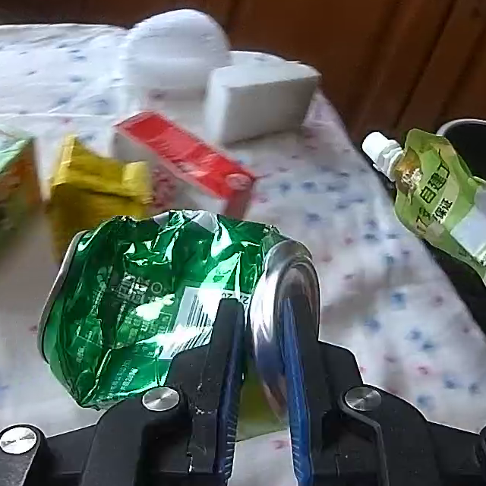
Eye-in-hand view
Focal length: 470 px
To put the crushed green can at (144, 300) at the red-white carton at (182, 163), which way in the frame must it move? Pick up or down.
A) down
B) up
B)
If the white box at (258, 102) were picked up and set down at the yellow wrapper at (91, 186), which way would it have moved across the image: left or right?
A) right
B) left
B)
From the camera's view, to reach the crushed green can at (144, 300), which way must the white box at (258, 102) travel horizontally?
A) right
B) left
B)
